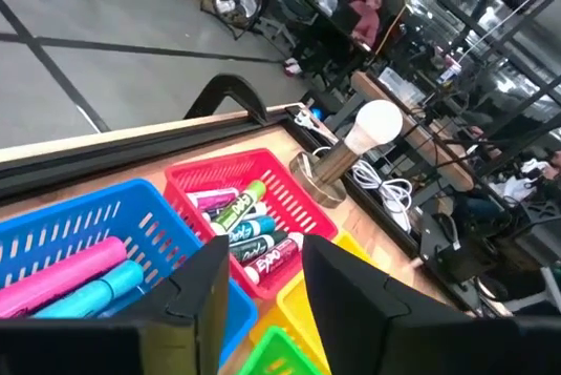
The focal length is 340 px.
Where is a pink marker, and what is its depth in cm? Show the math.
Pixel: (31, 293)
Edges: (34, 274), (48, 302)
Size in the image = sqrt((48 - 34)^2 + (302 - 274)^2) = 31 px
Real size: about 1.7 cm
Depth = focal length * real size / size in the image = 340 * 1.7 / 31 = 18.6 cm
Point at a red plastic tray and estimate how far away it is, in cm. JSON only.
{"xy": [228, 171], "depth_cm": 32.0}
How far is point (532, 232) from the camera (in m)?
0.442
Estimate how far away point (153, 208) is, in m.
0.218
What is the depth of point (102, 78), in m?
1.919
